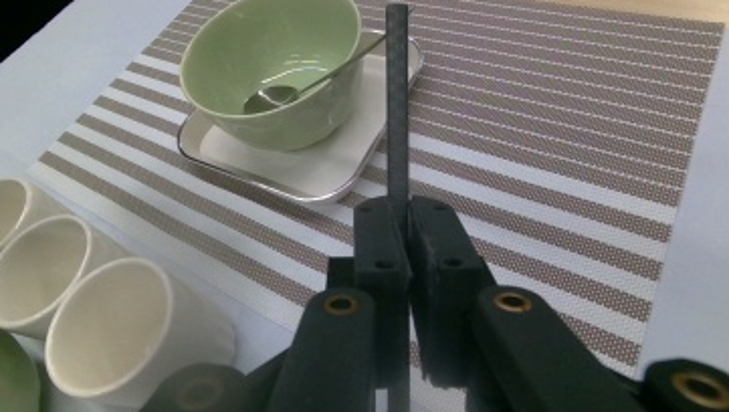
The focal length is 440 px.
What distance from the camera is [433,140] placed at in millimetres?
291

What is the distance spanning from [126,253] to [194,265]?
1.64 inches

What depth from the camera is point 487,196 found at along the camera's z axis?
10.30 inches

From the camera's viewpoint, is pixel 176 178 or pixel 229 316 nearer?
pixel 229 316

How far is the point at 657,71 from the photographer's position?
281mm

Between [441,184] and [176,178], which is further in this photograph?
[176,178]

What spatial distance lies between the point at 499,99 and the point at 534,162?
56 mm

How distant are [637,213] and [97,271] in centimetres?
27.9

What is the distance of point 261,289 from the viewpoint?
262 millimetres

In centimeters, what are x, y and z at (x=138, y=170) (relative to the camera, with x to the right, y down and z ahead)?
(-17.6, -2.7, 33.8)

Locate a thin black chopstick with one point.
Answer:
(396, 95)

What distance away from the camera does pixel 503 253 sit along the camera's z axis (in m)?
0.241

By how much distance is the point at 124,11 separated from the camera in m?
0.473

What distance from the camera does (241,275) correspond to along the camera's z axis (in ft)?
0.886

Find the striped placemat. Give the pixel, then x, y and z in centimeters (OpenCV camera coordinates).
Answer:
(558, 118), at (12.3, -5.6, 27.9)

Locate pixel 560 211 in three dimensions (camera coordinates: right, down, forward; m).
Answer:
(0.110, 0.003, 0.247)

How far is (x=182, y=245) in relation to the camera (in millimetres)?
292

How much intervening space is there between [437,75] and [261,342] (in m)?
0.218

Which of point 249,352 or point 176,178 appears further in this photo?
point 176,178
